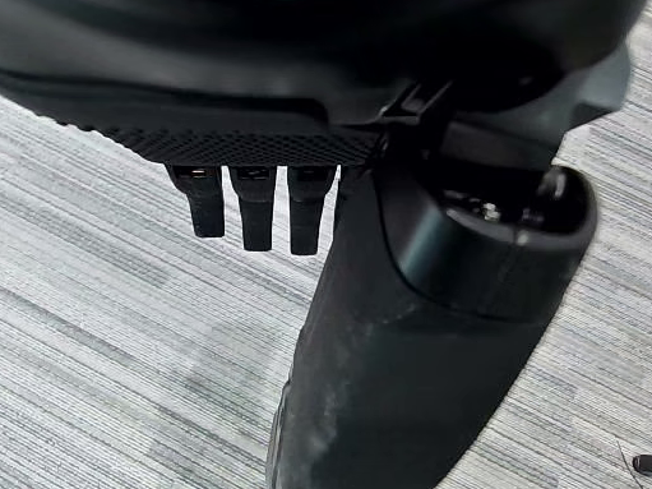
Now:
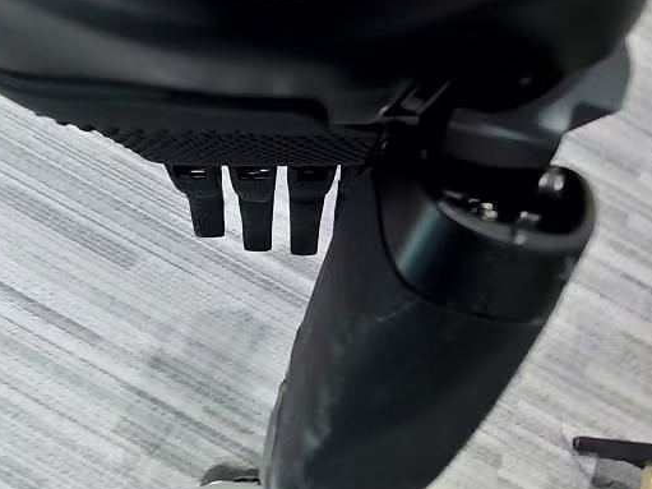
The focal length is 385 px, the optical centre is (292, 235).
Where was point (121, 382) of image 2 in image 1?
[154, 403]
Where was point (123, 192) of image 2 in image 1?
[153, 211]
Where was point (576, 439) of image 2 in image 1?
[636, 459]
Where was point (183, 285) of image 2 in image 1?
[213, 302]
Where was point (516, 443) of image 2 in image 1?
[571, 464]
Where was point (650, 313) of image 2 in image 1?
out of view
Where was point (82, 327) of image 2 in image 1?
[114, 348]
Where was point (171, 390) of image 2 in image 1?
[204, 411]
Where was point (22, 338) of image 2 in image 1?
[55, 361]
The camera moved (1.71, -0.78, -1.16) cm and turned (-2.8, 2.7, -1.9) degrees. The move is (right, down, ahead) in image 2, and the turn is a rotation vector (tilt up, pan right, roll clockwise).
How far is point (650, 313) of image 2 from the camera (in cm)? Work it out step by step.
Match in image 1: out of view, so can't triangulate
Estimated depth ~ 66.8 cm
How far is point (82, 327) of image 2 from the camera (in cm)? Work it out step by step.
Match in image 1: (114, 348)
Lens distortion: small
Without the rotation = (114, 348) rotated by (2.8, -2.7, 1.9) degrees = (91, 324)
Shift in x = 91 - 82 = 9 px, too small to triangulate
Estimated depth ~ 53.7 cm
